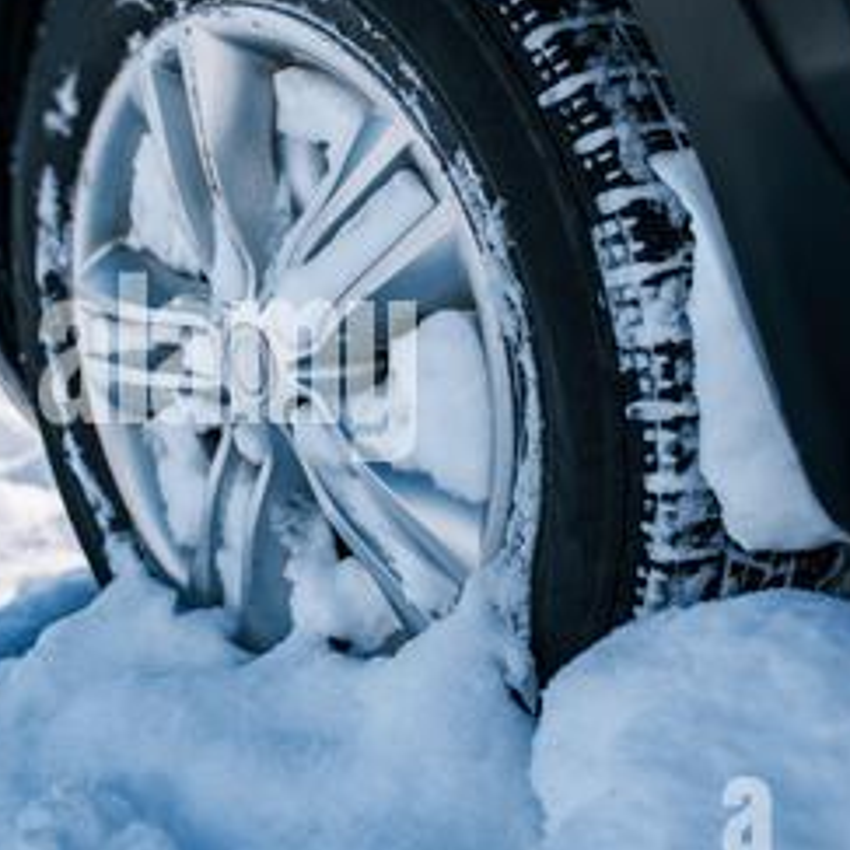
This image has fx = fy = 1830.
the wheel spoke @ (180, 152) camera distance ... 1.3m.
the point at (61, 571) depth estimate ... 1.6m.
sensor-to-wheel rim distance ... 1.2m.
lens-to-point at (138, 355) distance ... 1.4m.
